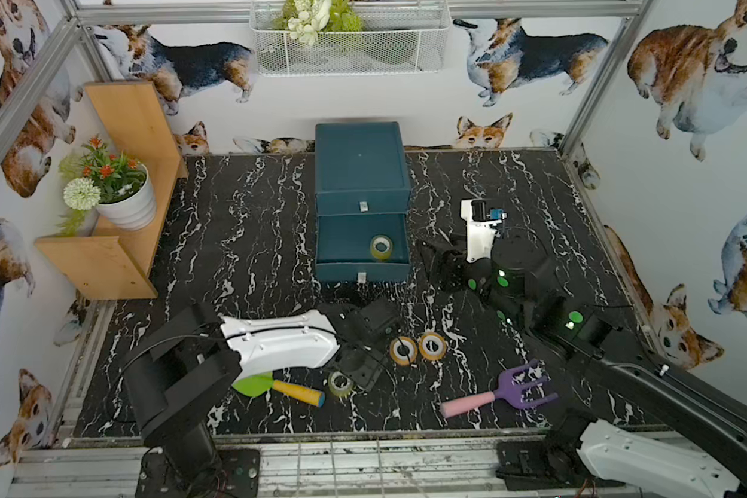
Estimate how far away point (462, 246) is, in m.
0.66
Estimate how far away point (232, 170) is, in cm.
121.5
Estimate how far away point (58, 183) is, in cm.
86.1
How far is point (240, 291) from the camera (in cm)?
98.2
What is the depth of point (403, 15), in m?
0.94
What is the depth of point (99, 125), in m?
1.05
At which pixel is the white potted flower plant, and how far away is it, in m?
(96, 180), 0.886 m
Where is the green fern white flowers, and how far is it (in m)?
(314, 8), 0.807 m
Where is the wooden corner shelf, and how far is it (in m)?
(109, 262), 0.834 m
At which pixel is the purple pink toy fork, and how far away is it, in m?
(512, 391), 0.839 m
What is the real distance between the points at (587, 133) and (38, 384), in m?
1.37
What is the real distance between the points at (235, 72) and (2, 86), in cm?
46.7
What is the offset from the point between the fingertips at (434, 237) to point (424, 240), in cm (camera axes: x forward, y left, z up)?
-3.9, 2.4, 0.0
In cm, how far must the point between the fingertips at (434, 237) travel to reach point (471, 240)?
10.5
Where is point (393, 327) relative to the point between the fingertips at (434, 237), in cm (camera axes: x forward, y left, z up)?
-4.8, 7.5, -13.7
